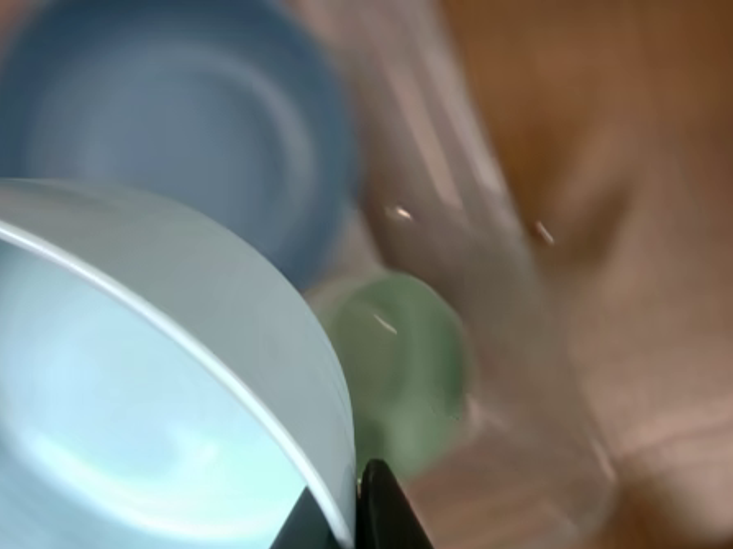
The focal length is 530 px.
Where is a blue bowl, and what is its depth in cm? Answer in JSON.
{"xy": [169, 97], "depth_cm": 33.0}
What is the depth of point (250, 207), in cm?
34.9
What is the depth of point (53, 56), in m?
0.291
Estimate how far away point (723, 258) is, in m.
0.420
